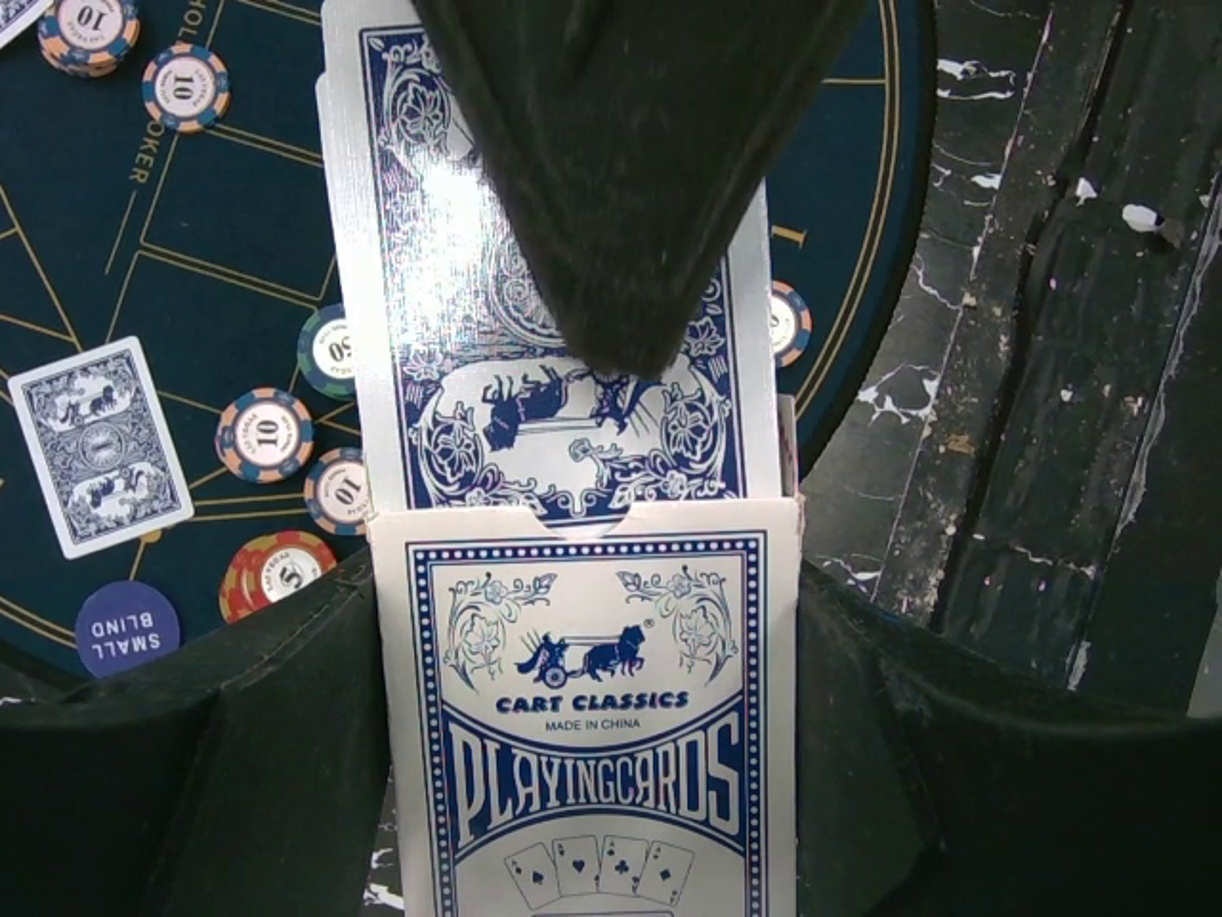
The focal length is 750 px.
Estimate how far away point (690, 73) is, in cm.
7.6
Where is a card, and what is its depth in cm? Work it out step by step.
Position in the image: (100, 444)
Edge pixels: (71, 358), (131, 540)
Span in pixels = √((131 − 71)² + (540 − 358)²) = 192 px
Physical span ≈ 8.8 cm
Distance = focal length × physical span / span in pixels = 750 × 8.8 / 192 = 34.4 cm
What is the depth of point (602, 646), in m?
0.115
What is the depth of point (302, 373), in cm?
34.1
